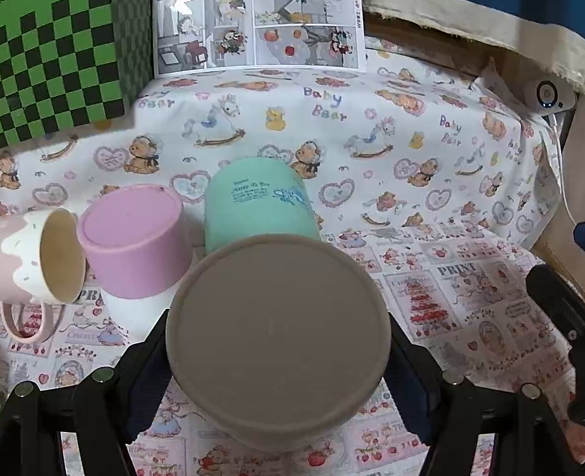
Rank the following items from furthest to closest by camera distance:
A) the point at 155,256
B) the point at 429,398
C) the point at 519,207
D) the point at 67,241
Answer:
the point at 519,207 > the point at 67,241 > the point at 155,256 > the point at 429,398

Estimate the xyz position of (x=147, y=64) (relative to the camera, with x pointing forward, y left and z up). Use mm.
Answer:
(216, 129, 158)

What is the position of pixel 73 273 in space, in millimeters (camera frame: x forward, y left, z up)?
(211, 192, -32)

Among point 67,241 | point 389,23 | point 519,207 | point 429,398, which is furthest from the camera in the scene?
point 519,207

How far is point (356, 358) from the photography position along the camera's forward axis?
8.8cm

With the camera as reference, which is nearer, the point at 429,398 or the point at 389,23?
the point at 429,398

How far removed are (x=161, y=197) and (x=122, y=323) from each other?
0.267 ft

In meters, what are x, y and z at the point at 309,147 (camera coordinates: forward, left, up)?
(0.235, -0.014, 0.073)

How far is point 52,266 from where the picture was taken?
17.7 centimetres

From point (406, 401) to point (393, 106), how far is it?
222 millimetres

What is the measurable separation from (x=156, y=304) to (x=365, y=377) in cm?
12.0

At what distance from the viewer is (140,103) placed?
0.182 m

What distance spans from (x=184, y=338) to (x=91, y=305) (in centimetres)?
18.8

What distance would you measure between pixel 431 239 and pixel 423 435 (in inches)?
11.24

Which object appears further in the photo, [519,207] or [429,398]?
[519,207]

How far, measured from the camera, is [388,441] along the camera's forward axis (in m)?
0.155

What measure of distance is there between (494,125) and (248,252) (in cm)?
30.4

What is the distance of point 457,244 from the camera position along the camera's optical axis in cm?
31.3

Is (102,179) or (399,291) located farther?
(399,291)

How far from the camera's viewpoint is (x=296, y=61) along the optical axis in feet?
0.887

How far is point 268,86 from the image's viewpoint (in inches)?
8.13

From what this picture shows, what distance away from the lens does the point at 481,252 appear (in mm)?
306

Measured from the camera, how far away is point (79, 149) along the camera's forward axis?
17.9 cm
